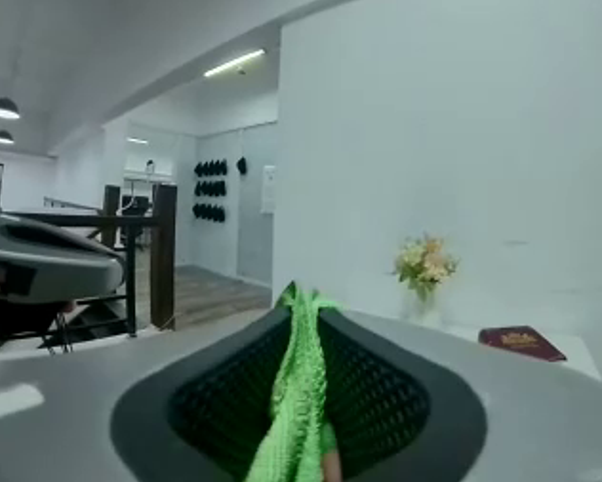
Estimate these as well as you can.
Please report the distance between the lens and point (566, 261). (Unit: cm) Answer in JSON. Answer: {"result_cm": 70.2}
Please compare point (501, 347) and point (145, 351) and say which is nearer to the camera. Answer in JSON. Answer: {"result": "point (145, 351)"}
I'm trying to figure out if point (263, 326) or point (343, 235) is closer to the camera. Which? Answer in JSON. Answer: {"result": "point (263, 326)"}
